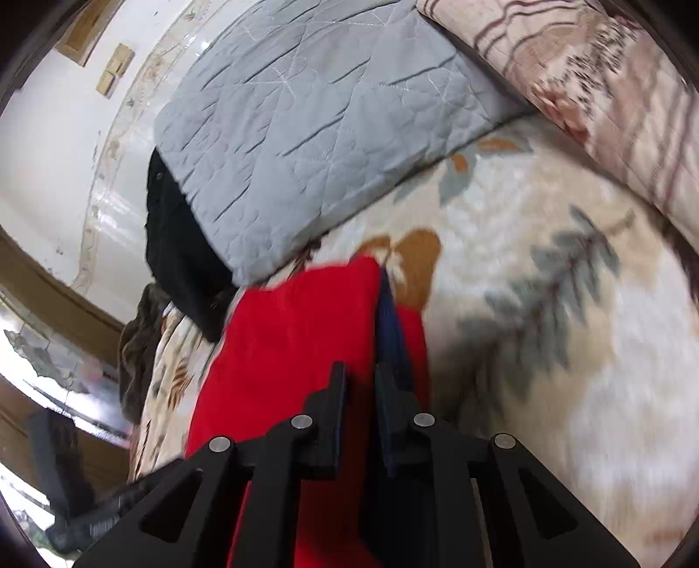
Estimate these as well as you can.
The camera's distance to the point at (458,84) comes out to 181mm.
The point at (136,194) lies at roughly 1121mm from the camera.
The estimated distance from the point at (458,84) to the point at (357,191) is 157mm.
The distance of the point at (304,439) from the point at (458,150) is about 279mm.
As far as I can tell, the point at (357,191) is 264mm from the camera.
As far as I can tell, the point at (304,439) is 72mm from the camera.
